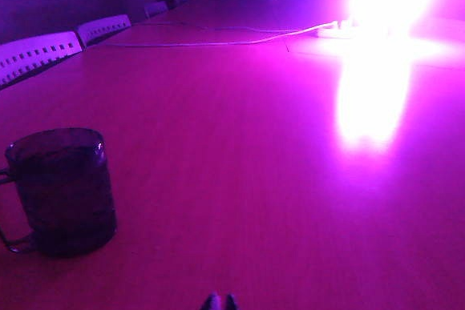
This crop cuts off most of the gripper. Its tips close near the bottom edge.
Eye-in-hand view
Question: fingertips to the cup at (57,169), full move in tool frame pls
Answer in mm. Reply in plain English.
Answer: Shift 151 millimeters left, 79 millimeters down and 182 millimeters forward.

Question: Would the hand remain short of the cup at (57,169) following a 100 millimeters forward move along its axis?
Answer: yes

